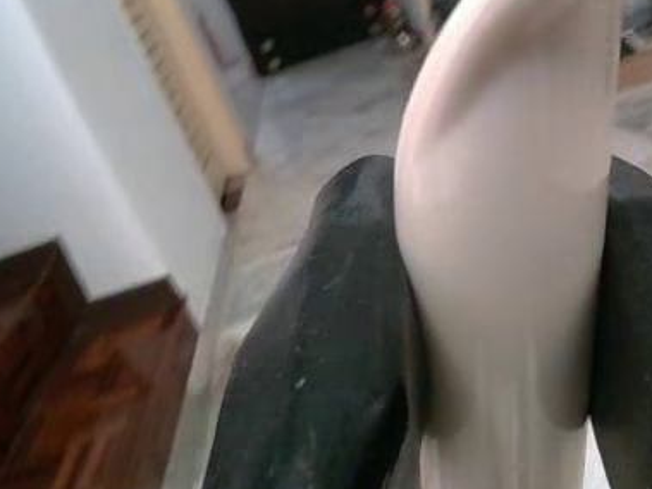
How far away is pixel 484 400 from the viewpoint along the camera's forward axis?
74mm

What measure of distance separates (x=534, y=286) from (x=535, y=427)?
2.1 cm

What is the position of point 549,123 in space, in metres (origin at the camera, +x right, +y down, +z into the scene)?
(0.019, -0.010, 0.056)

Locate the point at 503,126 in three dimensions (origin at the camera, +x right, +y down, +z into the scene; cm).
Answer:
(1.5, -1.0, 5.7)

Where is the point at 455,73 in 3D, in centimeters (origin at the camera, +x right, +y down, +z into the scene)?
(1.1, -1.4, 5.6)

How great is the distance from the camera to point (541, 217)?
60mm

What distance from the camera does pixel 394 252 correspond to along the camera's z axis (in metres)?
0.07

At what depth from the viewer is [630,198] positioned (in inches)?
2.78

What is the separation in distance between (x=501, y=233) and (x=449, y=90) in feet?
0.05

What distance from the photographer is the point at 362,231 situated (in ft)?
0.23

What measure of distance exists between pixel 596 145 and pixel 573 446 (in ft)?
0.14

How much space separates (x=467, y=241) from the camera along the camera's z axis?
0.06 m

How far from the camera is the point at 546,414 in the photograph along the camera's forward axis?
0.07 metres

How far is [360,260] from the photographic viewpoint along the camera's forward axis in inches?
2.66

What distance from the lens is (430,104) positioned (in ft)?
0.19
